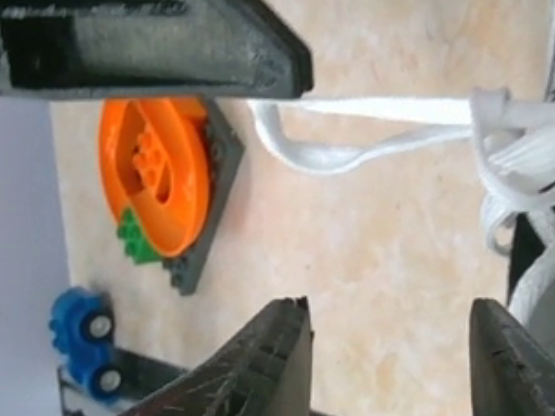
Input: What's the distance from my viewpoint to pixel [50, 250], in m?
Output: 0.822m.
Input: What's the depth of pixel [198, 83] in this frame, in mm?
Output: 222mm.
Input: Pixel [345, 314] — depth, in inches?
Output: 15.4in.
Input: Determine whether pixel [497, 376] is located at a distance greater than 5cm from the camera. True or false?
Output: True.
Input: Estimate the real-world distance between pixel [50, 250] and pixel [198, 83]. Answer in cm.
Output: 63.6cm.
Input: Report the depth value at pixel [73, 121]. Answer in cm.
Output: 71.8cm.
